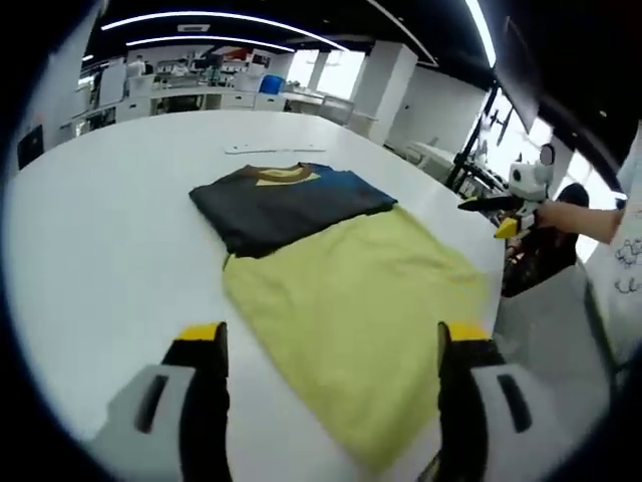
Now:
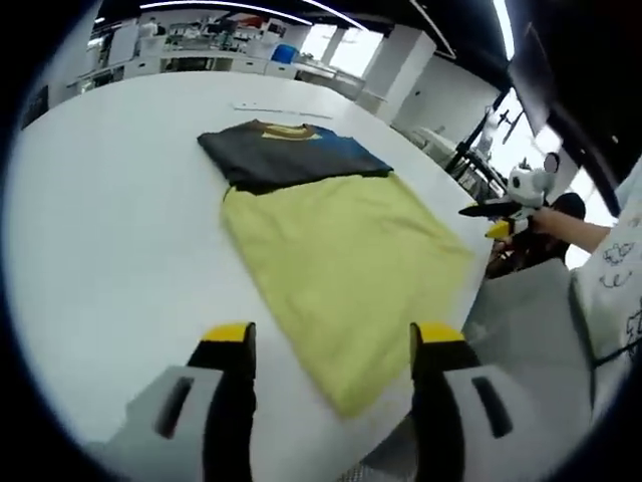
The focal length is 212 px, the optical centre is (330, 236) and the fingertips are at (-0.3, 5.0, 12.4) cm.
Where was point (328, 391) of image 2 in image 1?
[357, 452]
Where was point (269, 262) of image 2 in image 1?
[280, 334]
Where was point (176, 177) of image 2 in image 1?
[170, 242]
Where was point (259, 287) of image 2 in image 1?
[273, 362]
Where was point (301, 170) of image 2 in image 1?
[302, 220]
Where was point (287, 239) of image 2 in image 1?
[296, 305]
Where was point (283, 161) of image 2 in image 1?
[282, 212]
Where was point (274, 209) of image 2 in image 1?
[278, 272]
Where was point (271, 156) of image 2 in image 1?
[269, 208]
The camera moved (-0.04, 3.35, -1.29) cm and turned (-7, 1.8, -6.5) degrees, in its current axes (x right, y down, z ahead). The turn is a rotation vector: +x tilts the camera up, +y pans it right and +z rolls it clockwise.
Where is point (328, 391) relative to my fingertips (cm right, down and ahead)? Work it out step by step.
In image 1: (357, 452)
Lens distortion: too large to triangulate
Estimated depth ≈ 12.5 cm
Right of the camera ≈ -0.1 cm
Down from the camera ≈ 11.4 cm
From the fingertips = (right, down, depth) - fingertips = (-0.1, 11.4, 12.5) - (-0.3, 5.0, 12.4) = (0.2, 6.4, 0.1) cm
Between the fingers? no
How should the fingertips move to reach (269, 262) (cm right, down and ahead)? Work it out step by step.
In image 1: (280, 334)
Lens distortion: too large to triangulate
Estimated depth ≈ 17.7 cm
Right of the camera ≈ -5.3 cm
Down from the camera ≈ 2.3 cm
From the fingertips = (right, down, depth) - fingertips = (-5.3, 2.3, 17.7) - (-0.3, 5.0, 12.4) = (-5.0, -2.7, 5.3) cm
Between the fingers? no
